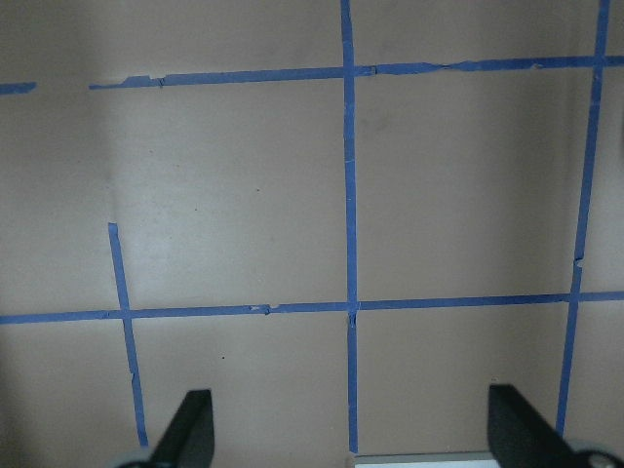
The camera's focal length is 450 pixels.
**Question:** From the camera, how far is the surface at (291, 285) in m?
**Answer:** 0.483 metres

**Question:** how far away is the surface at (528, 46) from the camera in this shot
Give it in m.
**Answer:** 0.425 metres

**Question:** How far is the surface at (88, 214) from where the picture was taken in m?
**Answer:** 0.464 metres

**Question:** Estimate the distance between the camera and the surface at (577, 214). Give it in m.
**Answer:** 0.464 metres

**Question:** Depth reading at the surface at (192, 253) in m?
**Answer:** 0.475 metres

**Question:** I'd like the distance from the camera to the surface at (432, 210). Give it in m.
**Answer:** 0.463 metres

